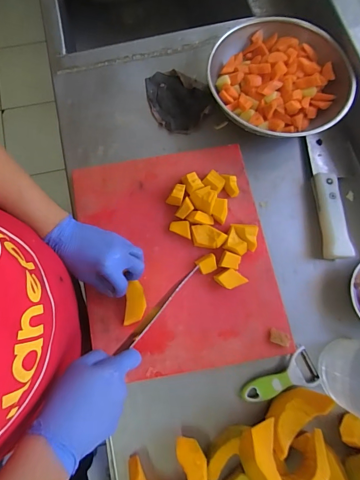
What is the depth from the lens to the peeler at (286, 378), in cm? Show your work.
Edges: (244, 400), (310, 357)
Real span parallel to the image plane: about 13.2 cm
Span in the image = sqrt((310 - 244)^2 + (400 - 357)^2) = 79 px
Focal length: about 320 px
Depth = focal length * real span / span in the image = 320 * 13.2 / 79 = 53.5 cm
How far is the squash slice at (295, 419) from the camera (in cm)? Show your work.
Edges: (332, 400), (277, 458)
Real span parallel to the image plane: about 12.6 cm
Span in the image = sqrt((332 - 277)^2 + (458 - 400)^2) = 80 px
Depth = focal length * real span / span in the image = 320 * 12.6 / 80 = 50.4 cm
